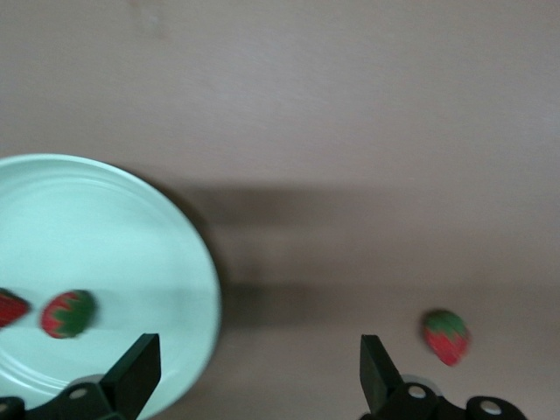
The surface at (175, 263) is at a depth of 242mm.
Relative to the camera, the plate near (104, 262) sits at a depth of 241mm.
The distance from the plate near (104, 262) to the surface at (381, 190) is 206mm.
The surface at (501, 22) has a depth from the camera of 227mm.
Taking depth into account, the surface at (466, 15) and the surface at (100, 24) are 240mm apart.
